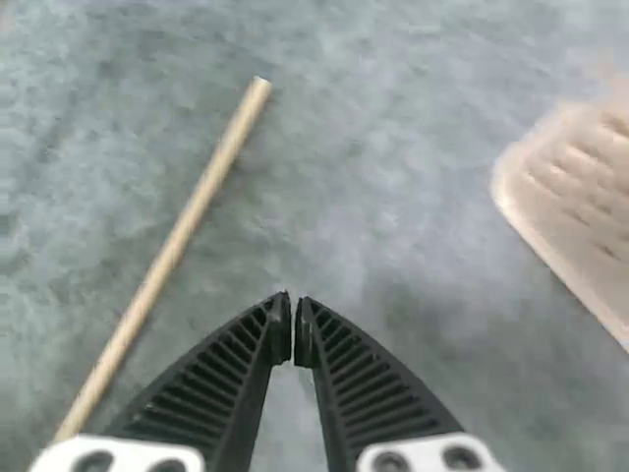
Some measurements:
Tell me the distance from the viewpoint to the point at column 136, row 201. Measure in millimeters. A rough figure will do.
207

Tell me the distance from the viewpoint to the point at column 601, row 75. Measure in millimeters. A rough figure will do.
217

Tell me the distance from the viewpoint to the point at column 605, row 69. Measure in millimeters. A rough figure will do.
217

